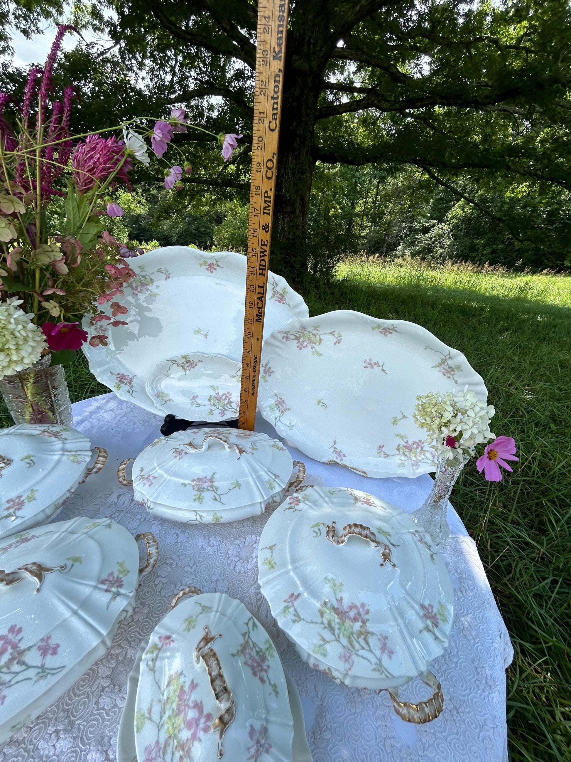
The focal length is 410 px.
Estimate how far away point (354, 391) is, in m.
0.754
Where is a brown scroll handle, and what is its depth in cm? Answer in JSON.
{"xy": [217, 686], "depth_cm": 35.6}
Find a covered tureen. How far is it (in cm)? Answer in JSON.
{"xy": [211, 474], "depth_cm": 56.6}
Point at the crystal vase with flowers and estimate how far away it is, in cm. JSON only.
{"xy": [456, 450], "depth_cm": 52.5}
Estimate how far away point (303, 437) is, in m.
0.786
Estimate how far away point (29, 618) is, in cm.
39.1
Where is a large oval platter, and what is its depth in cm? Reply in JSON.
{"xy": [359, 390], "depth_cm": 75.0}
